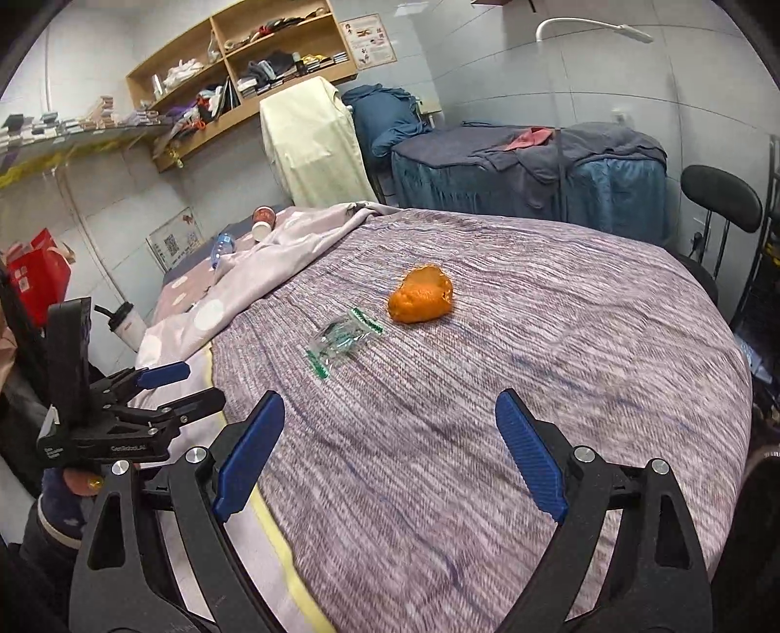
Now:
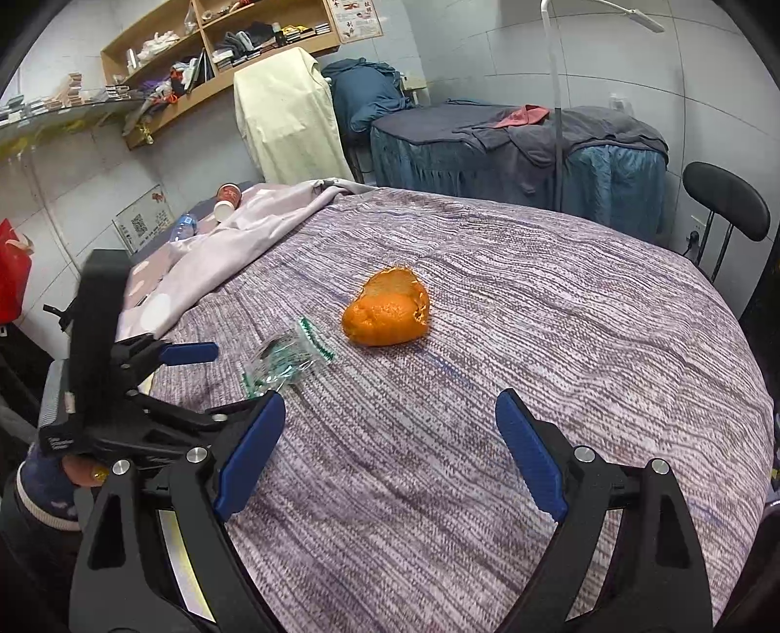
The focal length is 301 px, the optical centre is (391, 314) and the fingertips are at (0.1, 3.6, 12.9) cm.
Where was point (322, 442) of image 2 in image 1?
[375, 391]
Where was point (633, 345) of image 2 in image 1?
[603, 308]
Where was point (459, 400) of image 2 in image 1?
[477, 353]
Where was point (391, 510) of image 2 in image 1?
[428, 442]
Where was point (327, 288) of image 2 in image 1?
[371, 287]
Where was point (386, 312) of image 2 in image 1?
[422, 294]
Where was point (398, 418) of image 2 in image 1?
[432, 369]
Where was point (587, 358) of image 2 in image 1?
[568, 319]
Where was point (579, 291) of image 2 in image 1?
[564, 276]
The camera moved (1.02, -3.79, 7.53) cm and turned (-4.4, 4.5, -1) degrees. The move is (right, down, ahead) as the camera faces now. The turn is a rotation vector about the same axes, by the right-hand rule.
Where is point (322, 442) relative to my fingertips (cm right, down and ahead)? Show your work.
Match in image 1: (375, 391)
Lens distortion: too large to triangulate
Depth ≈ 18.2 cm
Right of the camera ≈ -4.6 cm
Down from the camera ≈ 8.5 cm
Offset = (right, down, depth) - fingertips = (-4.6, 8.5, 18.2) - (0.1, 3.6, 12.9) = (-4.7, 4.9, 5.3) cm
Between the fingers? no
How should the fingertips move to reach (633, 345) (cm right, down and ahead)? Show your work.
Match in image 1: (603, 308)
Lens distortion: too large to triangulate
Depth ≈ 14.2 cm
Right of the camera ≈ 15.1 cm
Down from the camera ≈ 1.9 cm
Offset = (right, down, depth) - fingertips = (15.1, 1.9, 14.2) - (0.1, 3.6, 12.9) = (15.0, -1.7, 1.3) cm
Between the fingers? no
